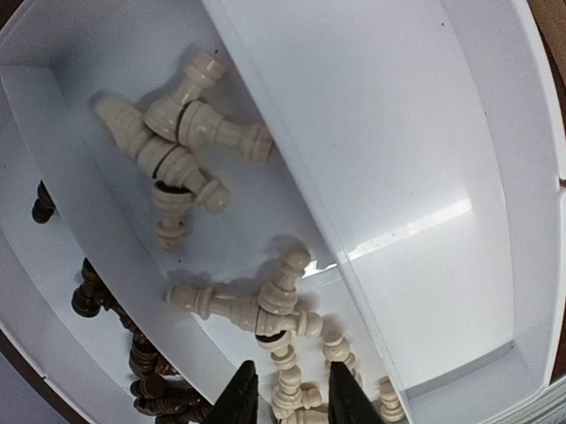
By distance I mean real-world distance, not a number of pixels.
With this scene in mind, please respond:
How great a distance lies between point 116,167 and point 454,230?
0.146 meters

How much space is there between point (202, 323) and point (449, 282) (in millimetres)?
121

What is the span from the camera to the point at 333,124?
0.335ft

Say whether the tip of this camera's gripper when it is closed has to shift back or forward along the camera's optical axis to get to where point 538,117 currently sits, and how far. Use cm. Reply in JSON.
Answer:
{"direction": "back", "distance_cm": 2.6}

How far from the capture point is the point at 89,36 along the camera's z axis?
0.088 metres

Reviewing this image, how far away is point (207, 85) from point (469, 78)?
0.319 ft

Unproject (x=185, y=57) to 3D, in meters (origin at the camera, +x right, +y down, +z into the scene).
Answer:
(-0.039, -0.060, 0.094)

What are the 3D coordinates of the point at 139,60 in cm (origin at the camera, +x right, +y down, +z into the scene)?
(-5.8, -6.2, 9.4)

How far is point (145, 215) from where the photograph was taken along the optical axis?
0.117 m

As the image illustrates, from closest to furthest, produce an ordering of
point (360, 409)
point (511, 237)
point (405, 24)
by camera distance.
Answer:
point (360, 409), point (405, 24), point (511, 237)

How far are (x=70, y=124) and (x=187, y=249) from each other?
0.076m

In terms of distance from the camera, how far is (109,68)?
94 millimetres

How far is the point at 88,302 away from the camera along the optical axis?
12.2 cm

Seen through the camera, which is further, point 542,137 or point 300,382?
point 300,382

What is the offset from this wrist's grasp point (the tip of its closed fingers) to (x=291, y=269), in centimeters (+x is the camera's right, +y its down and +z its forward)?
(-0.1, -3.4, 2.3)

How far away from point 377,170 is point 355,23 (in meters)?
0.055

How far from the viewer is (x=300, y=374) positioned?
5.35 inches

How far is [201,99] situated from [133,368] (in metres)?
0.147

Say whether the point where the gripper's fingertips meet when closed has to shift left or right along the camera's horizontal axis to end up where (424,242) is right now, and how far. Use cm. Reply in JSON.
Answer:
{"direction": "right", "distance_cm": 5.5}

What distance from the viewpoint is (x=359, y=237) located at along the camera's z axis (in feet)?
0.386

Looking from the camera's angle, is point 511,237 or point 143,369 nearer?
point 511,237

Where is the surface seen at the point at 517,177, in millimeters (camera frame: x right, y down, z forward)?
(89, -17, 93)

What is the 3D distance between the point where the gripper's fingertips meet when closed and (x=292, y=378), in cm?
4.9

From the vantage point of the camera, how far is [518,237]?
10.7 centimetres

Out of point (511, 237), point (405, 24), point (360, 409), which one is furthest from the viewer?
point (511, 237)

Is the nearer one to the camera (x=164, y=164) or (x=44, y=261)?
(x=164, y=164)

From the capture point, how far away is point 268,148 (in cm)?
9.3
